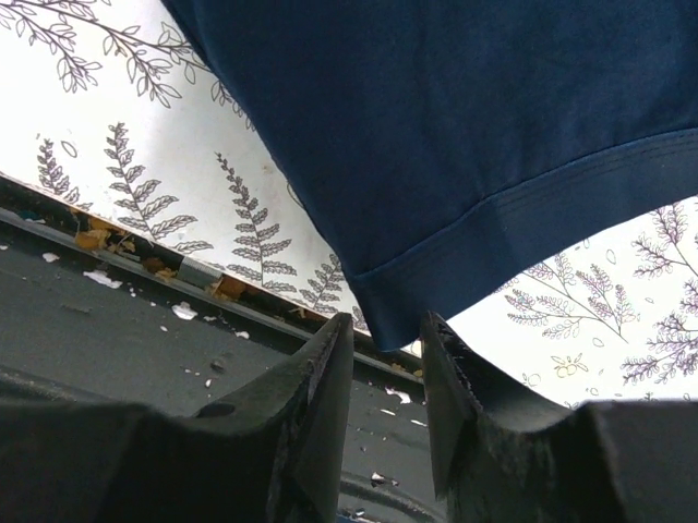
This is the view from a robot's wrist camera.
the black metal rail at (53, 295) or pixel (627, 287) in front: black metal rail at (53, 295)
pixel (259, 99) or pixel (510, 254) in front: pixel (259, 99)
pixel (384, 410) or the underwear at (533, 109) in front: underwear at (533, 109)
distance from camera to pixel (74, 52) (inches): 5.3
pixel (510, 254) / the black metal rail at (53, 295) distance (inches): 5.9
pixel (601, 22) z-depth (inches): 5.6
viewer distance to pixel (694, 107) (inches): 6.1
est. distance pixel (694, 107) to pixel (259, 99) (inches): 5.8
